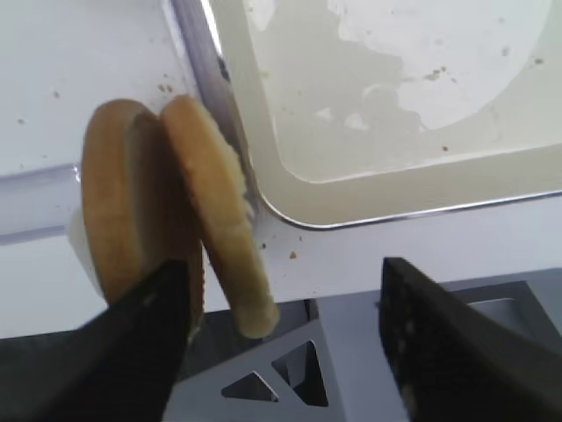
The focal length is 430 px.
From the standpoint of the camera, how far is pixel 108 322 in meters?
0.084

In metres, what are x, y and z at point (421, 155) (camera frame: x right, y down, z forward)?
(0.062, -0.016, 0.192)

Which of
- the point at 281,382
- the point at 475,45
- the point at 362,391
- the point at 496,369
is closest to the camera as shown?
the point at 496,369

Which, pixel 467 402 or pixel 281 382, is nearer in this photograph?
pixel 467 402

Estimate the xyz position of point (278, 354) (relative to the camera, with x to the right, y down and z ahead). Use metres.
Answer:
(-0.003, 0.146, 0.384)

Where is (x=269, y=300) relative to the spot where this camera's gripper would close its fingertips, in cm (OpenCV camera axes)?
(-0.5, 0.5, 0.9)

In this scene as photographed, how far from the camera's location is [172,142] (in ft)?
0.433

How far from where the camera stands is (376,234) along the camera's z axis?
21.5cm

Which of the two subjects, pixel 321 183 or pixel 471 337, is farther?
pixel 321 183

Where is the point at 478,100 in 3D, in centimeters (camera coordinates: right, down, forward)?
(8.1, -3.7, 18.0)

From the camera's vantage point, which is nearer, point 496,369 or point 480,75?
point 496,369

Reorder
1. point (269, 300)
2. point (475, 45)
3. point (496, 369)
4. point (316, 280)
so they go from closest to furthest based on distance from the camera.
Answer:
1. point (496, 369)
2. point (269, 300)
3. point (475, 45)
4. point (316, 280)

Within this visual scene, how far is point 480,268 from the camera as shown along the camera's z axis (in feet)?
0.731

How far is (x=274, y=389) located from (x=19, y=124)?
270mm

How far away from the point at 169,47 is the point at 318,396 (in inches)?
13.39

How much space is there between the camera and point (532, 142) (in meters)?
0.188

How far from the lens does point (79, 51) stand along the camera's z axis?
17.8 centimetres

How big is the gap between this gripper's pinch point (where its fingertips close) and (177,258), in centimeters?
4.1

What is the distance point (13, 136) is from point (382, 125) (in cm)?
16.5

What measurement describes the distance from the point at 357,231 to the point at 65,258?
152mm

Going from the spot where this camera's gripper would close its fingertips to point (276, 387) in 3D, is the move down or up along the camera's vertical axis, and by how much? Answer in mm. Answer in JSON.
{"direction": "down", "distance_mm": 133}

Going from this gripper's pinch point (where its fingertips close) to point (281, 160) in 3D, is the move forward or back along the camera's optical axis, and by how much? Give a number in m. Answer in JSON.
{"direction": "forward", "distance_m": 0.074}

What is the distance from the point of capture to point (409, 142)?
19.0 centimetres

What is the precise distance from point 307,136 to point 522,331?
1.098 ft

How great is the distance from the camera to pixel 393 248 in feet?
0.719

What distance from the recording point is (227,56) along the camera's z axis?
0.515 ft

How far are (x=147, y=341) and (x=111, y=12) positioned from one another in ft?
0.446
